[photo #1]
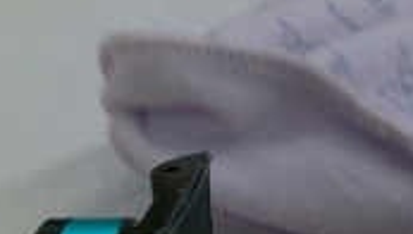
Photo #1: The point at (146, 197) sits 0.204 m from the camera.
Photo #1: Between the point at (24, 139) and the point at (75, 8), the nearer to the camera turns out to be the point at (24, 139).
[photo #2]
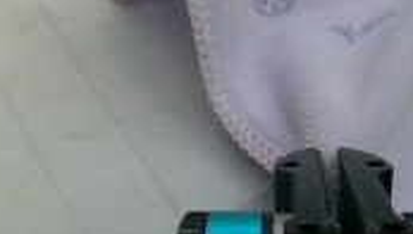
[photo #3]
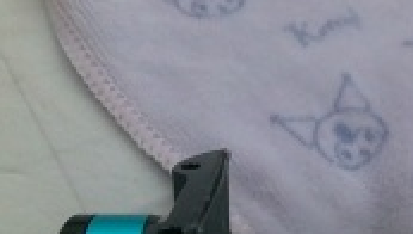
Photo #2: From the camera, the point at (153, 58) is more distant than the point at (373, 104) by 0.024 m.
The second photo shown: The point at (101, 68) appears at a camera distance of 0.143 m.
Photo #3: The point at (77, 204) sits 0.111 m from the camera.
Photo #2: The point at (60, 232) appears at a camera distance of 0.111 m.
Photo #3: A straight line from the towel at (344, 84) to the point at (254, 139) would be 0.036 m long.
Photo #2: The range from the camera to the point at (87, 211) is 0.115 m.
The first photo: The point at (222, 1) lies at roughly 0.327 m from the camera.
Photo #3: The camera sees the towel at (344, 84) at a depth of 0.131 m.
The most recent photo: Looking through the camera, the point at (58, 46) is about 0.134 m away.
